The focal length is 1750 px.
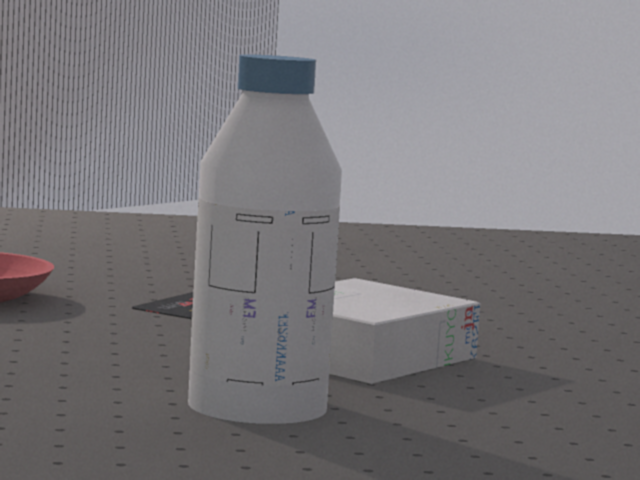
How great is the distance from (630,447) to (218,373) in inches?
6.34

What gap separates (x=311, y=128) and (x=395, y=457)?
0.428 ft

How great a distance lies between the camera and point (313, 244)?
66.8 centimetres

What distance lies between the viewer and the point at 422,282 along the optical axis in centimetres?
100.9

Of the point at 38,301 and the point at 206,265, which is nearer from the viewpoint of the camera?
the point at 206,265

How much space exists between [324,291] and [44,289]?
279 millimetres

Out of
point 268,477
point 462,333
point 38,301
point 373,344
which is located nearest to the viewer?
point 268,477

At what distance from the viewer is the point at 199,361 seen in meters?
0.681

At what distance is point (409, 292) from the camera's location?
821 millimetres

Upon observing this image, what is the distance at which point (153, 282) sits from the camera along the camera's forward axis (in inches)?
37.61

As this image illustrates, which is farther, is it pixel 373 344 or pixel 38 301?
pixel 38 301

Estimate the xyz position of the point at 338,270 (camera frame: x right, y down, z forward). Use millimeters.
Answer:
(11, 18, 1032)

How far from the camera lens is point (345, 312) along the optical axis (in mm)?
762

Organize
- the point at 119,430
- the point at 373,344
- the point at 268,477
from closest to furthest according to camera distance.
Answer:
the point at 268,477 < the point at 119,430 < the point at 373,344

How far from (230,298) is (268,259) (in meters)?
0.022

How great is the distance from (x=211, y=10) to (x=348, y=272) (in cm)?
505.6

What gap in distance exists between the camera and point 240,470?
1.994 feet

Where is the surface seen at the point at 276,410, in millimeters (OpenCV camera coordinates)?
(-17, 66, 673)

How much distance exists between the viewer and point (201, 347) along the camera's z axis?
0.680 meters

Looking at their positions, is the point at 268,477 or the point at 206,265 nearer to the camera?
the point at 268,477

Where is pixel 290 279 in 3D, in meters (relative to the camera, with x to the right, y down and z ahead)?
(-0.011, 0.015, 0.666)

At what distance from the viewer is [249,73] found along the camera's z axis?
0.669 metres

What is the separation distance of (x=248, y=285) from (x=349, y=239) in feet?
1.620
